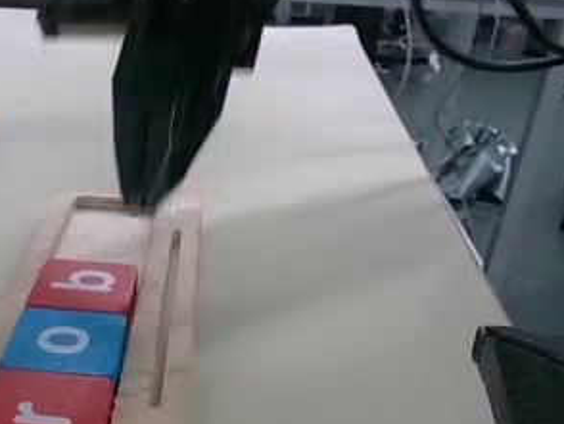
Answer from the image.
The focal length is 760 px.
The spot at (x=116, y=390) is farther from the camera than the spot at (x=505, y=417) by 8.1 centimetres.
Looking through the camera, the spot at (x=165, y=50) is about 23.9 centimetres away.
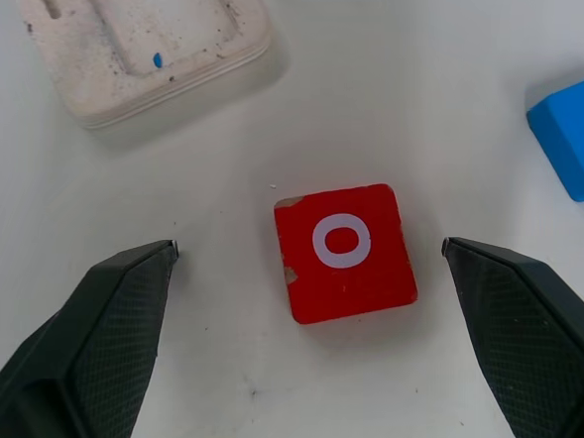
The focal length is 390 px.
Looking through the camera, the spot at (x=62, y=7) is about 10.7 centimetres away.
